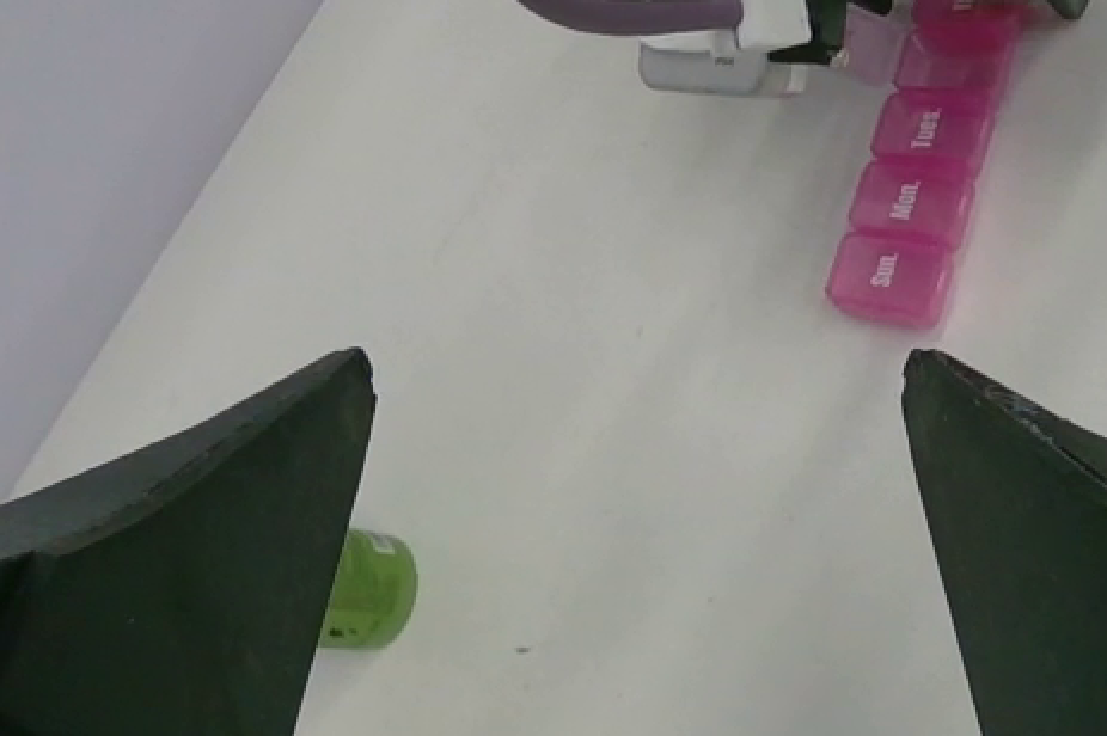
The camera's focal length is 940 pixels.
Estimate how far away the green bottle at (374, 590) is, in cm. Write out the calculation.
True span ≈ 4.7 cm
Edges: (360, 649), (388, 535)
Apparent span = √((388 − 360)² + (649 − 535)²) = 117 px
Distance = focal length × true span / apparent span = 940 × 4.7 / 117 = 37.8 cm
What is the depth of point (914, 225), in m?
0.32
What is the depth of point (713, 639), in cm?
32.8
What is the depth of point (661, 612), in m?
0.34
